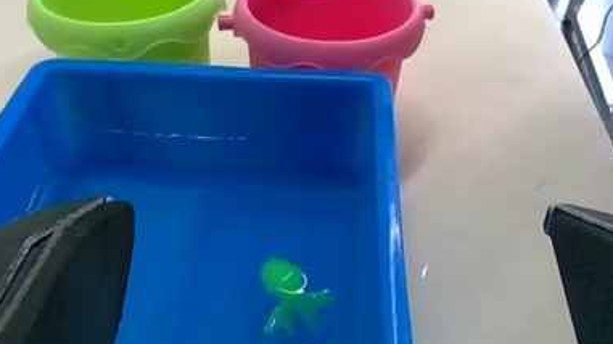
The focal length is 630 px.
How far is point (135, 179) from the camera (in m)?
0.370
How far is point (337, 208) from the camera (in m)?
0.361
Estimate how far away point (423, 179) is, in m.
0.396
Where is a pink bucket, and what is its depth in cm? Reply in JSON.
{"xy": [324, 24], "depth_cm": 43.2}
